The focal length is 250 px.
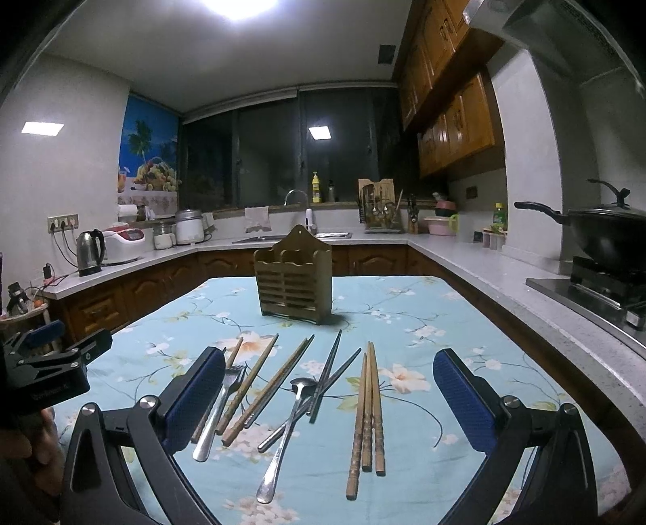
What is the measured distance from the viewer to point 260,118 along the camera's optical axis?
2.015m

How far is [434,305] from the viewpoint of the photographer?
1.705ft

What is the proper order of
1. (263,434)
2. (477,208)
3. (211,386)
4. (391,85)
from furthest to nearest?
(391,85)
(477,208)
(263,434)
(211,386)

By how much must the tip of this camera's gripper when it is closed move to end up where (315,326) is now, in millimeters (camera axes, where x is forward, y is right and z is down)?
(329, -25, 54)

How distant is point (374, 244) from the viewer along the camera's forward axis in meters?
1.461

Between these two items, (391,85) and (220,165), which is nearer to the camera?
(391,85)

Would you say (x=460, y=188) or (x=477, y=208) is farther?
(x=460, y=188)

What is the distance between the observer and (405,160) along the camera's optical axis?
6.358ft

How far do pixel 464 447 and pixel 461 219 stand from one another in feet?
4.335

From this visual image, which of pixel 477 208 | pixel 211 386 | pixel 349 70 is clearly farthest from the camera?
pixel 349 70

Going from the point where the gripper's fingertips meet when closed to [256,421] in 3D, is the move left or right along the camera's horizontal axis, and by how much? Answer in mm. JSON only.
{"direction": "left", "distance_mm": 77}

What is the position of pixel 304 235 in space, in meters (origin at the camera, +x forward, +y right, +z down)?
(0.507, -0.049, -0.087)

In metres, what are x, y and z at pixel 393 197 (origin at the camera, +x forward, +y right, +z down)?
(1.815, 0.506, -0.616)

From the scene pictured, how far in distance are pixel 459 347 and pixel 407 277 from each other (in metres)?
0.427

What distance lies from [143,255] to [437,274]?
5.752ft

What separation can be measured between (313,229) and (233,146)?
4.077 ft

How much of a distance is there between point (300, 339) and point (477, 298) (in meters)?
0.441

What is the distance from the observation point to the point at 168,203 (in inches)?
80.68

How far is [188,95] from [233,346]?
256.2 centimetres

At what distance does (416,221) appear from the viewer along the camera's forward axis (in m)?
1.738

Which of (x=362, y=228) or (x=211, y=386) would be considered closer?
(x=211, y=386)

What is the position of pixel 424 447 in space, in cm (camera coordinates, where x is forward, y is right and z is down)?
(17.6, 8.8, 15.6)

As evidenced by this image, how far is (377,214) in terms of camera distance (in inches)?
69.01

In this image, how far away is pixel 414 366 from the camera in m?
0.311

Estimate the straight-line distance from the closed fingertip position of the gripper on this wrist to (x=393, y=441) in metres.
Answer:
0.145

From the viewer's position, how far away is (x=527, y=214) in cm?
65.4

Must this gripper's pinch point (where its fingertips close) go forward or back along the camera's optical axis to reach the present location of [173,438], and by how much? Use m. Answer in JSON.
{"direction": "back", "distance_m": 0.074}
